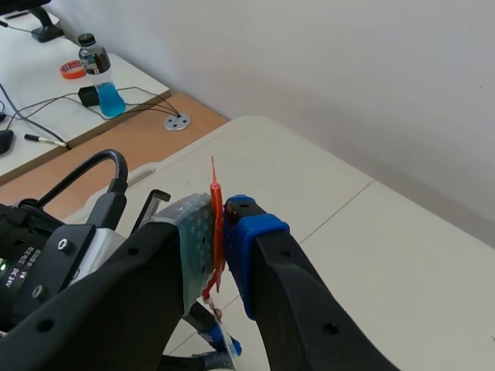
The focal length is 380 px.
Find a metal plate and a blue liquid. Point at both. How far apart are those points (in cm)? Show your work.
Metal plate: at (175, 124), depth ≈ 105.6 cm
Blue liquid: at (111, 101), depth ≈ 106.9 cm
Difference across the image ≈ 20.0 cm
Depth difference = 106.9 − 105.6 = 1.3 cm
Distance = √(difference across the image² + depth difference²) = √(20.0² + 1.3²) = 20.0 cm
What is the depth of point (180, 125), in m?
1.05
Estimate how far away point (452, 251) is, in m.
0.48
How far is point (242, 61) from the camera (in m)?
0.87
